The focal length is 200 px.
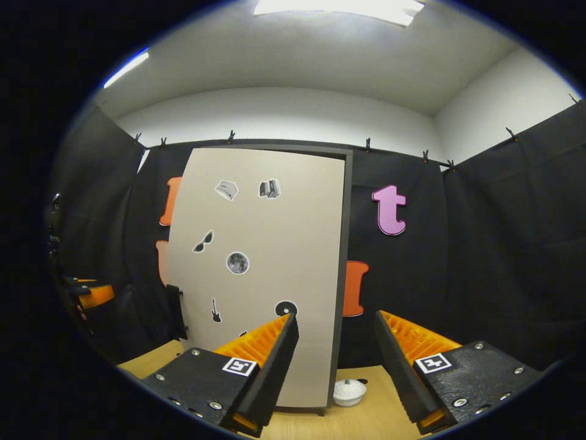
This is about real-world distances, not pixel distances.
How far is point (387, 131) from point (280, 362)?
1.656 m

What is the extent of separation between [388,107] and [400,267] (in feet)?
5.120

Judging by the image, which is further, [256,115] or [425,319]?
[256,115]

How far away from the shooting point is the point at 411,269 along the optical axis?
79.7cm

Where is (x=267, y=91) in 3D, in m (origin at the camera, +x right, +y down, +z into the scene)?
(-0.291, -1.215, 1.313)

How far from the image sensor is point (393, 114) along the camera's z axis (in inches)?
51.80

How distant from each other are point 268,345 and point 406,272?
91.7 centimetres

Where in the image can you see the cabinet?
(258, 275)

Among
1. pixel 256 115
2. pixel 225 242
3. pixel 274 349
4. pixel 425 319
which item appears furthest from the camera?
pixel 256 115

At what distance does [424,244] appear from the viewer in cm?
82.5

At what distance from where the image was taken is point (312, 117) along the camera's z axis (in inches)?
50.13

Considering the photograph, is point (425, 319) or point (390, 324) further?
point (425, 319)

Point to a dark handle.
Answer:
[175,311]

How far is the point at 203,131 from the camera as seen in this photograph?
123.1cm

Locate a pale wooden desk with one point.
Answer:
(368, 422)

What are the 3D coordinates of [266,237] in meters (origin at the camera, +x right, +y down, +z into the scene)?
(-0.050, 0.036, 0.361)

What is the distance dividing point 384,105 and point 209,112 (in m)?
1.502

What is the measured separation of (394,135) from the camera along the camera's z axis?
1263mm

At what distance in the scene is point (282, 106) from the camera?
4.223ft

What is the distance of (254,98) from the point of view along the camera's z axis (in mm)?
1294
